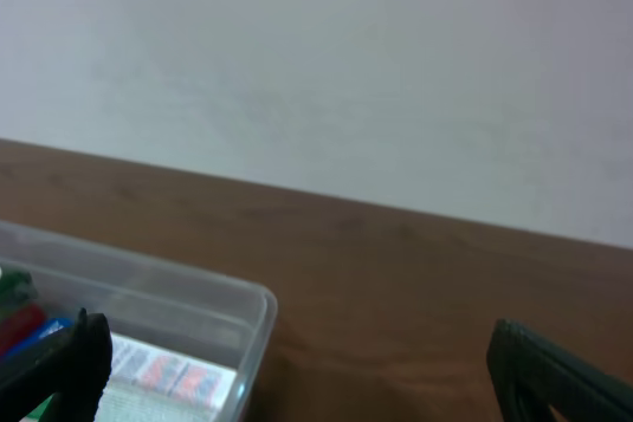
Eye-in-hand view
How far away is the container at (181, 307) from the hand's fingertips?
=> 21.4cm
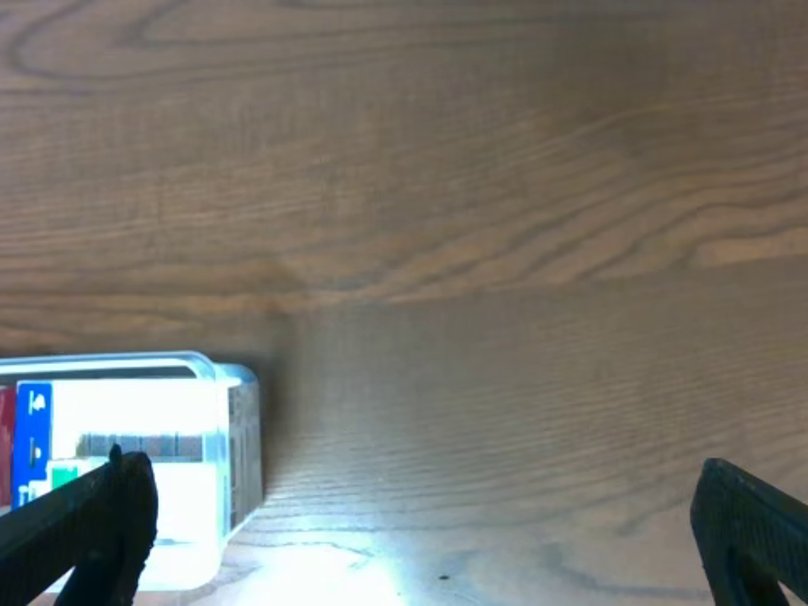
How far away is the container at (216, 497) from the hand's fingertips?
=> 28.3cm
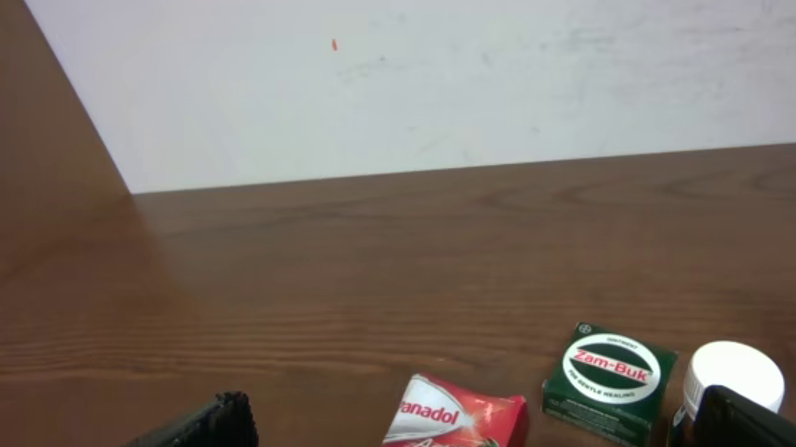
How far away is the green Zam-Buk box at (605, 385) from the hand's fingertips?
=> 19.6cm
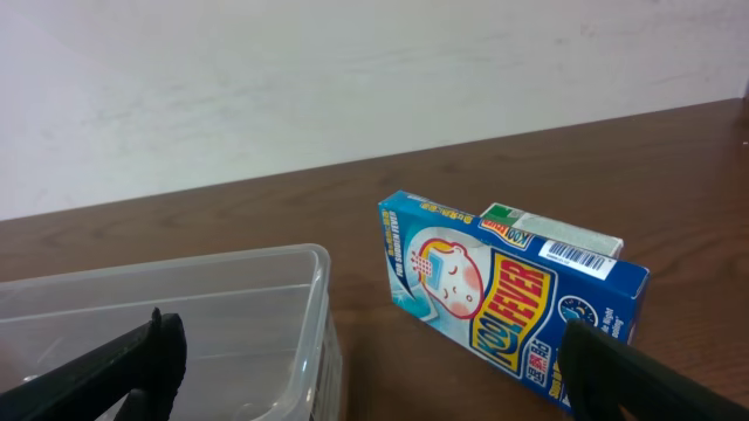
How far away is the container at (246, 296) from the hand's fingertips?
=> 20.3cm
